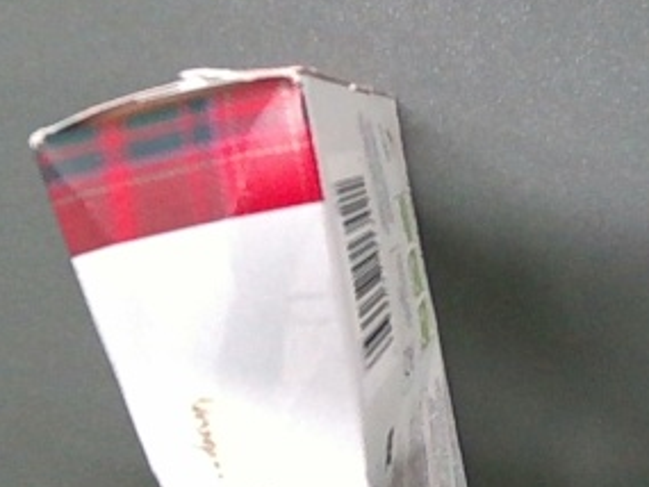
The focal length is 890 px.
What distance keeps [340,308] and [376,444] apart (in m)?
0.025

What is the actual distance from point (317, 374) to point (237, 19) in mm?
132

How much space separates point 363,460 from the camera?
0.121 metres

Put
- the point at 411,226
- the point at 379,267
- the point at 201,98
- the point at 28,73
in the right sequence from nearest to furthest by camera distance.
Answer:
1. the point at 201,98
2. the point at 379,267
3. the point at 411,226
4. the point at 28,73

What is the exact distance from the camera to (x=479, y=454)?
0.226 m

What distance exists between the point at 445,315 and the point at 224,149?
0.117 meters

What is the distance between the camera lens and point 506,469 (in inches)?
8.84

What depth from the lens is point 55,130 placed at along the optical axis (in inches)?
5.02

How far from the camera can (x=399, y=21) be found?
0.716ft

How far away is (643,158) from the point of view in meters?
0.208

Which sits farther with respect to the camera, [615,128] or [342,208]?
[615,128]

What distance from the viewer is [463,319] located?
0.223m

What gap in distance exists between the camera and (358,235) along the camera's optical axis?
140 mm

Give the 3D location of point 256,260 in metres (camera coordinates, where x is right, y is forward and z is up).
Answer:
(-0.009, 0.119, -0.002)

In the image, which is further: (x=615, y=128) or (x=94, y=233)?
(x=615, y=128)

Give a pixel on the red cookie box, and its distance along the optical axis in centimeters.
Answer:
(278, 463), 12.1 centimeters

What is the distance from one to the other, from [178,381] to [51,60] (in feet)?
0.475

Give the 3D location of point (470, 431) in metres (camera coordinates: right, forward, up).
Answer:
(0.038, 0.226, -0.049)
